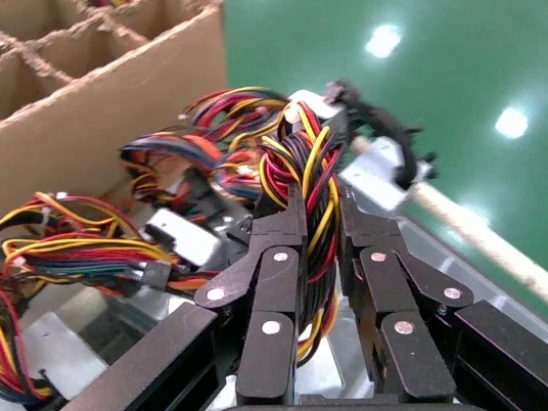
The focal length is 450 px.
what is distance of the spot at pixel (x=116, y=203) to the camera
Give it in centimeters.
48.8 centimeters
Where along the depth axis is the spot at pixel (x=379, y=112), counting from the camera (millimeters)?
442 millimeters
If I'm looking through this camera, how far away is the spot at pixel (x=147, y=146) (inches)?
15.0 inches
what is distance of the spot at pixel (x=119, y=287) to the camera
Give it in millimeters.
320 millimeters
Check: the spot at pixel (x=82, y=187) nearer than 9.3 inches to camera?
nope
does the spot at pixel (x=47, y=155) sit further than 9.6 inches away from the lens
yep
